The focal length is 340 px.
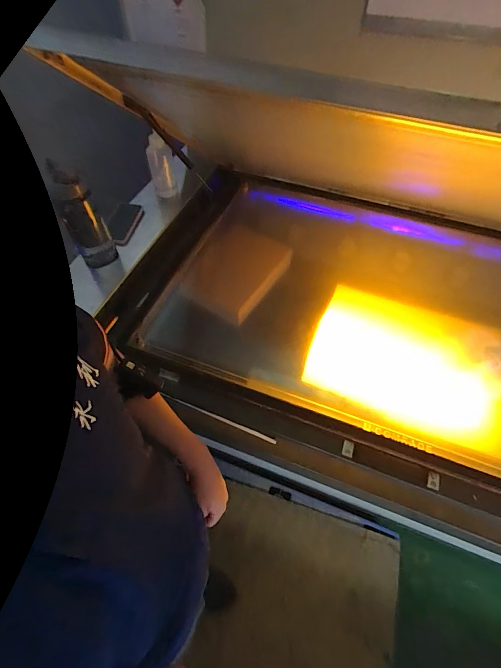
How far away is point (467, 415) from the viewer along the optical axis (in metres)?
1.003

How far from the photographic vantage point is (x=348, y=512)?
1411 millimetres

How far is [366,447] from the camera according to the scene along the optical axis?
69.7cm

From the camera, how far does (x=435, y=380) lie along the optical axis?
1080 mm

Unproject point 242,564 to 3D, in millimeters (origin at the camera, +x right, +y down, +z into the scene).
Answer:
(-33, 946, 1388)

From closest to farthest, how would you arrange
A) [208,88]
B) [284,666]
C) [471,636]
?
[208,88]
[284,666]
[471,636]

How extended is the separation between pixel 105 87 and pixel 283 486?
143.8 cm

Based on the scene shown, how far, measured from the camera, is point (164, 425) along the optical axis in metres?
0.560

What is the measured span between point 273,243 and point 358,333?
46.0cm

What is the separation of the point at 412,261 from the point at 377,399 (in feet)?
1.624

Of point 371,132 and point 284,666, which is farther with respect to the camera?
point 284,666

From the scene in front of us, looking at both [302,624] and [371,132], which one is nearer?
[371,132]

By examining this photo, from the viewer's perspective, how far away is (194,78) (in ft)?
1.419

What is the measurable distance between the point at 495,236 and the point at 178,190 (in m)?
1.049

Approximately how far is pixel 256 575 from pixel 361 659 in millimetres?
463

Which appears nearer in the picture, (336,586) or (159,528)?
(159,528)

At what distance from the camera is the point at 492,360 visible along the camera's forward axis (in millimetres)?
1031

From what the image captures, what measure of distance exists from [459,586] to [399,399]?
43.26 inches

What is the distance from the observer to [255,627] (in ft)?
4.218

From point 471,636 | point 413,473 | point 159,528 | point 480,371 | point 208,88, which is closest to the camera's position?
point 159,528

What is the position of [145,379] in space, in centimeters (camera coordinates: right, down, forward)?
(-15.9, 6.9, 51.1)

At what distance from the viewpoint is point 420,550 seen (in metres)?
1.424

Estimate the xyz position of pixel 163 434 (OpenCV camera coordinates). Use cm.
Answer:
(-14.4, 16.5, 55.6)
